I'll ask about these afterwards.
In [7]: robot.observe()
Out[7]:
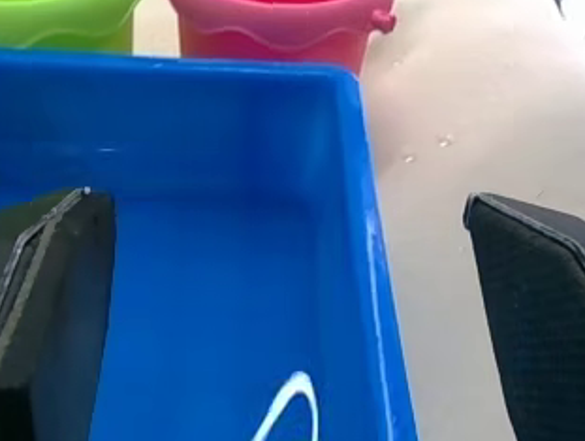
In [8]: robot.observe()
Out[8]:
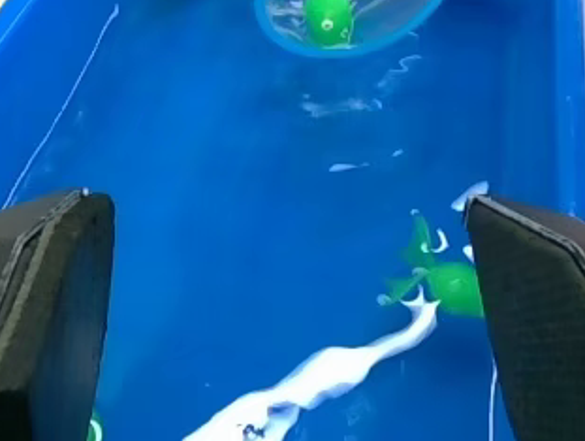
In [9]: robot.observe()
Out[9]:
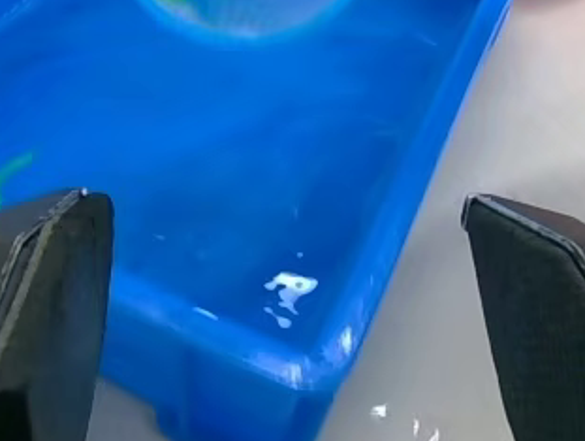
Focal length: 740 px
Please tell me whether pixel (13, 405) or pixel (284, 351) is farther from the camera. pixel (284, 351)
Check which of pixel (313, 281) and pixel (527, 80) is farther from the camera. pixel (527, 80)
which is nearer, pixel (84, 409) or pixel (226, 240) pixel (84, 409)
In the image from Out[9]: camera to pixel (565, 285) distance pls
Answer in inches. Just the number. 2.9
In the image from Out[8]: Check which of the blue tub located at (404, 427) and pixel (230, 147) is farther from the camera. pixel (230, 147)
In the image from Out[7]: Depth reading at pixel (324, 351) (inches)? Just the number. 10.5
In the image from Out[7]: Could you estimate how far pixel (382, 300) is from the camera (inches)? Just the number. 8.6
